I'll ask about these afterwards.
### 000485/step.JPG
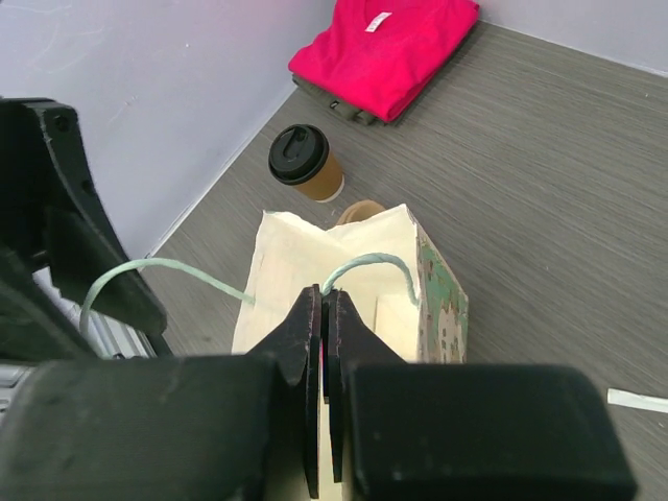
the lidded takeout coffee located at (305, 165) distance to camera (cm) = 52.3
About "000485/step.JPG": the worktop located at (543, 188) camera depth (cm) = 48.8
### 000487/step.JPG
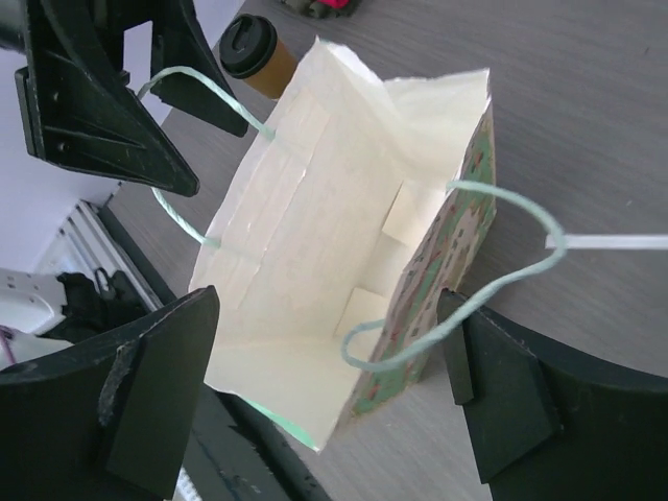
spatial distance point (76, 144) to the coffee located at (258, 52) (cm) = 35.8
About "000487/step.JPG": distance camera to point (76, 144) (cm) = 22.5
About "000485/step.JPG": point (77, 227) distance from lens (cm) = 20.0
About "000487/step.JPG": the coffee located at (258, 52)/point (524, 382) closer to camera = point (524, 382)
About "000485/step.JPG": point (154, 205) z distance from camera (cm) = 76.0
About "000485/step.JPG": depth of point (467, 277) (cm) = 48.9
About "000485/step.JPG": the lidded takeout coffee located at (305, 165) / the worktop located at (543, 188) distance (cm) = 29.2
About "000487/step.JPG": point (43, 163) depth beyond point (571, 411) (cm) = 64.1
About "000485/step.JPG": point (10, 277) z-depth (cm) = 16.1
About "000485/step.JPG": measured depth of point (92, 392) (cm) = 3.3
